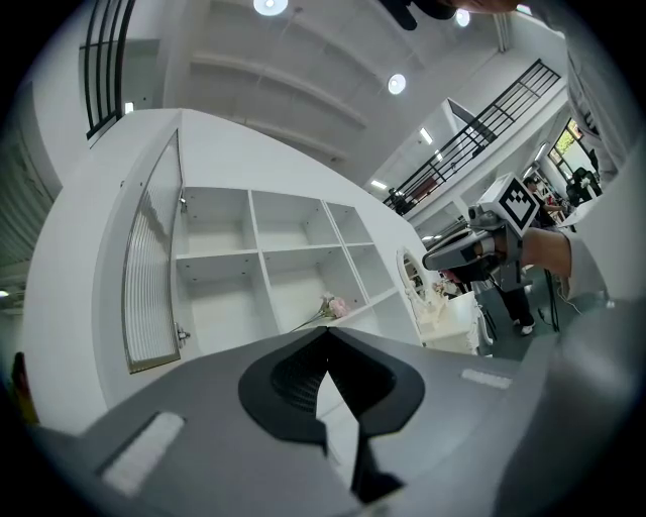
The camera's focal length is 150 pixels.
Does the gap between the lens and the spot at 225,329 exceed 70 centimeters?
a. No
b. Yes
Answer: a
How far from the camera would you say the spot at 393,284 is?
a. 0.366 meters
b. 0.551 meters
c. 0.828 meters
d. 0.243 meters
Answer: c
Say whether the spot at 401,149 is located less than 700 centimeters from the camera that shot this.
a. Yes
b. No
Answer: a
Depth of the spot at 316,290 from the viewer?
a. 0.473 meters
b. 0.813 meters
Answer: b
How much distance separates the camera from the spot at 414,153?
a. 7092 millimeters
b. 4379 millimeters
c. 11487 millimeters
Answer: b
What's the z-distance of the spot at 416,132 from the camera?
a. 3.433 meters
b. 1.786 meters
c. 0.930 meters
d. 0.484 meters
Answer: a
